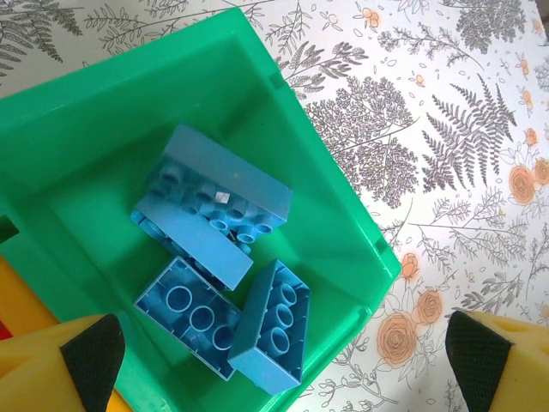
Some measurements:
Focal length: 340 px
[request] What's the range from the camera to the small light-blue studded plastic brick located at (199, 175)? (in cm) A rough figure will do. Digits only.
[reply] 15
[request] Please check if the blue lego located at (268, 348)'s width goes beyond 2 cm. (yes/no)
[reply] yes
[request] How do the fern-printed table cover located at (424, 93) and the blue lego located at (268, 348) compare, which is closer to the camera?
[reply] blue lego
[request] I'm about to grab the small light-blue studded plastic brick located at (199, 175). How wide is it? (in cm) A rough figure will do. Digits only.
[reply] 3
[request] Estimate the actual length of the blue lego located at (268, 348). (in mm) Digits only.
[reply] 64
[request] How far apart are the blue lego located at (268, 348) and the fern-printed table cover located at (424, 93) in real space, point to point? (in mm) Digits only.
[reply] 252
